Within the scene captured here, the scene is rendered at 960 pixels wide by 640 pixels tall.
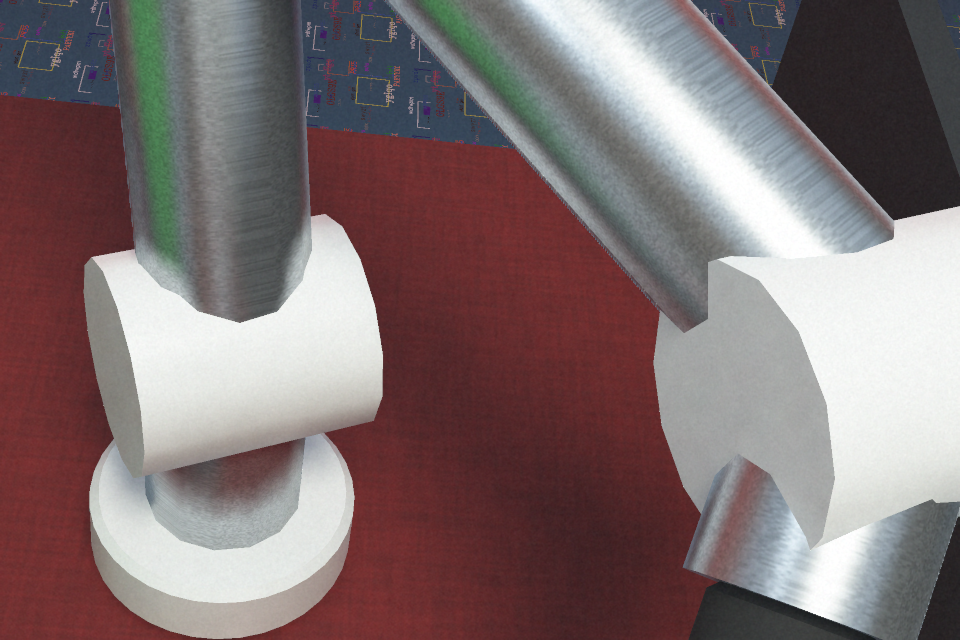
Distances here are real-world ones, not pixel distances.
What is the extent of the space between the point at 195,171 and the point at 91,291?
0.300 ft

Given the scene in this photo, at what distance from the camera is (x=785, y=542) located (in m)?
0.42

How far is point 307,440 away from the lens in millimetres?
723

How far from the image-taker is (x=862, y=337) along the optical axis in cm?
40.8

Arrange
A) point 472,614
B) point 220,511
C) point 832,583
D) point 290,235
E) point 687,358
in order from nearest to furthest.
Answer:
point 832,583
point 687,358
point 290,235
point 220,511
point 472,614

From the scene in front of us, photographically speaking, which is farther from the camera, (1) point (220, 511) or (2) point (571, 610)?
(2) point (571, 610)

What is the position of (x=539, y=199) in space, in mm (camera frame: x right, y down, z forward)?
(35, -70, 919)

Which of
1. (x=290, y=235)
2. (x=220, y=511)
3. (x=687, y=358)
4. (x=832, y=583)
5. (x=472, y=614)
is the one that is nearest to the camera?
(x=832, y=583)

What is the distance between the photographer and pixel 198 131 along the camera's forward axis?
553 millimetres

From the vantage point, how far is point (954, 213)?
1.501ft

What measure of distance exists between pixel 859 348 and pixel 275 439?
11.03 inches

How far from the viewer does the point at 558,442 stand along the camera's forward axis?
0.79 metres

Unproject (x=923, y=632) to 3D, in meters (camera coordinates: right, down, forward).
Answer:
(0.180, 0.127, 0.643)

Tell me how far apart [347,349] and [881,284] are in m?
0.24

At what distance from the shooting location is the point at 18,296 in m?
0.81

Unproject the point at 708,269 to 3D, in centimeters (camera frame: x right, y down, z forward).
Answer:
(6.3, -1.4, 43.7)

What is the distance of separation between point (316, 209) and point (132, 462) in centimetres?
29.8

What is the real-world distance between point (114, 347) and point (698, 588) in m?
0.30

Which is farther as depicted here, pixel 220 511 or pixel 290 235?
pixel 220 511

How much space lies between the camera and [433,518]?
0.75 m

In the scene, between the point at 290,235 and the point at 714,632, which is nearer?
the point at 714,632

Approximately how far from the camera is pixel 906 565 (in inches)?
16.60
